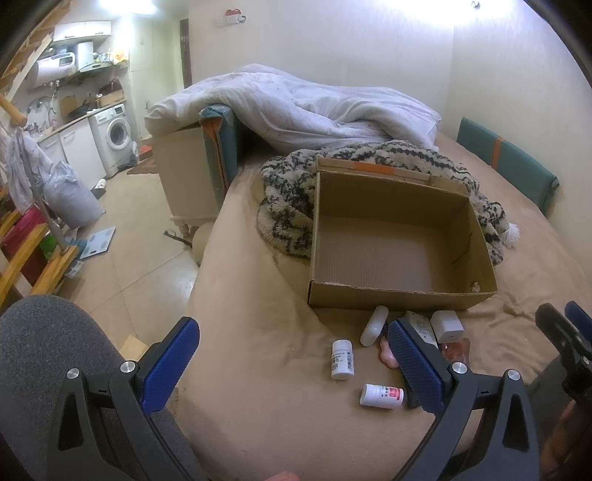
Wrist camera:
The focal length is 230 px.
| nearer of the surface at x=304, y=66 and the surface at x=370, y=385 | the surface at x=370, y=385 |
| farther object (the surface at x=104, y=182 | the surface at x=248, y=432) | the surface at x=104, y=182 |
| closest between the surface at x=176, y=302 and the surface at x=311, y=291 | the surface at x=311, y=291 |
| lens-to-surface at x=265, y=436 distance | 19.6 cm |
